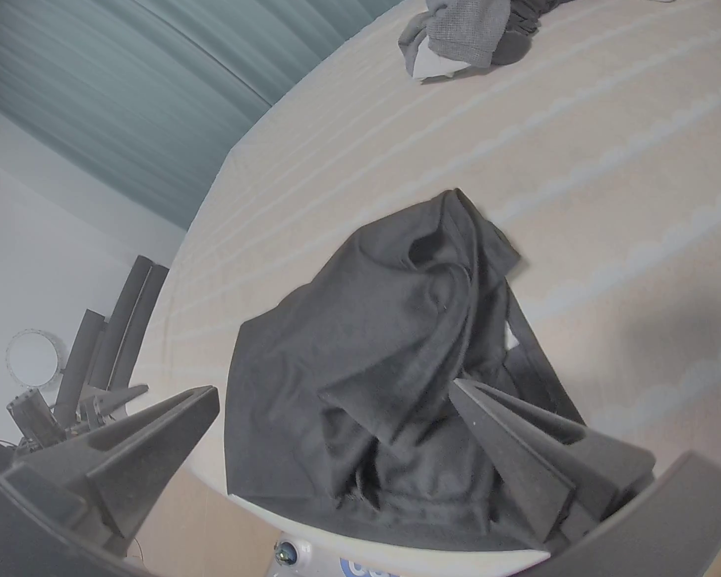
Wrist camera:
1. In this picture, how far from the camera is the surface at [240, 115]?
127.5 centimeters.
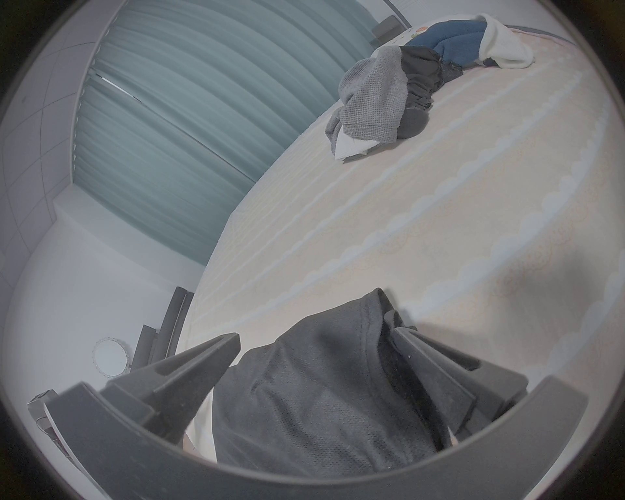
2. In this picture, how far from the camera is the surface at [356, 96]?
17.3 centimeters.
